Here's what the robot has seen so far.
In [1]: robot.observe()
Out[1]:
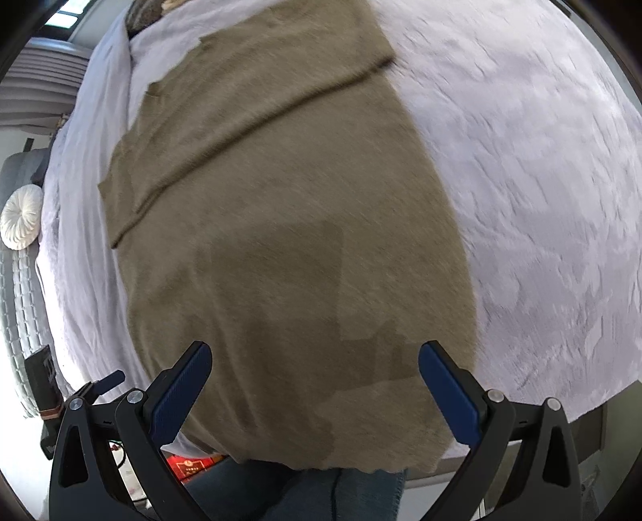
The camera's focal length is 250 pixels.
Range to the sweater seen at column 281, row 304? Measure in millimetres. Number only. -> 184
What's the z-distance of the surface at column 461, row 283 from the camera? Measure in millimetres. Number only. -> 134
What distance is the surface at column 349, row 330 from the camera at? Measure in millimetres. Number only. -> 165
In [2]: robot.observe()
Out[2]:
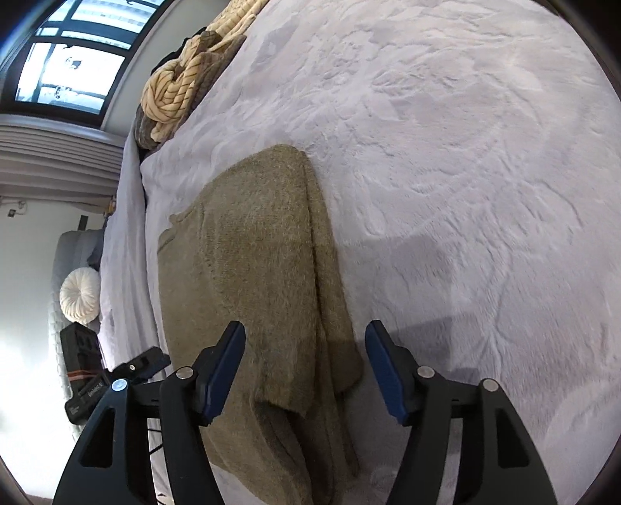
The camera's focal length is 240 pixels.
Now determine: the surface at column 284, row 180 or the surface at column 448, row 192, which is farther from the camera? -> surface at column 284, row 180
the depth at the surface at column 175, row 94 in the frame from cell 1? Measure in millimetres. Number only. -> 233
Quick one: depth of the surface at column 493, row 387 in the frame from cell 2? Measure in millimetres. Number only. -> 57
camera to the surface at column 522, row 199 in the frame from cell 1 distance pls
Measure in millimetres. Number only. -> 115
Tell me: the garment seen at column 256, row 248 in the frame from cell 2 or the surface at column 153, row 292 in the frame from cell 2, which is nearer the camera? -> garment seen at column 256, row 248 in the frame from cell 2
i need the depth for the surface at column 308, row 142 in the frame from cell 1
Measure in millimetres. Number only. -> 172
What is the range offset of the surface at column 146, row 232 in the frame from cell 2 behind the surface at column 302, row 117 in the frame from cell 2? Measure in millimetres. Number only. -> 329
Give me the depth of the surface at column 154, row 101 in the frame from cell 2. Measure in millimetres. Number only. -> 347
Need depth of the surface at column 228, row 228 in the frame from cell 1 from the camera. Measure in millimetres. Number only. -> 203
